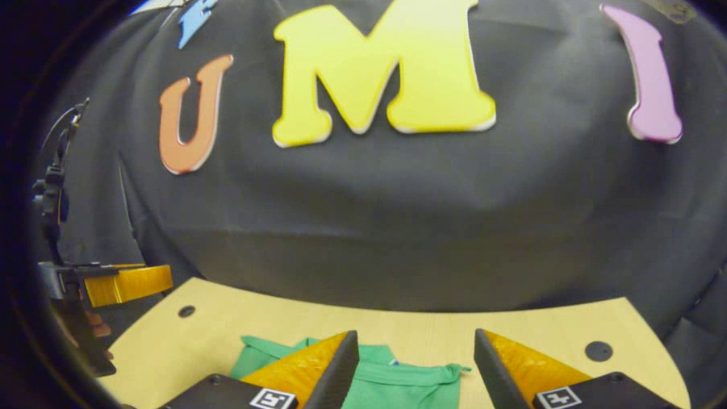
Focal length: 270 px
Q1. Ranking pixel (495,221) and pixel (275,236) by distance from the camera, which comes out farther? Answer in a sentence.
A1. The more distant is pixel (275,236).

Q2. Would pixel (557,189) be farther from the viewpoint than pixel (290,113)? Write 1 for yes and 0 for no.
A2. 0

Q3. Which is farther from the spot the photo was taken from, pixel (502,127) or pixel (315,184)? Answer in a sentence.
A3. The more distant is pixel (315,184).

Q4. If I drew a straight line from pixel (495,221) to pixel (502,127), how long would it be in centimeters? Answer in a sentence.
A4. That's roughly 15.2 cm.

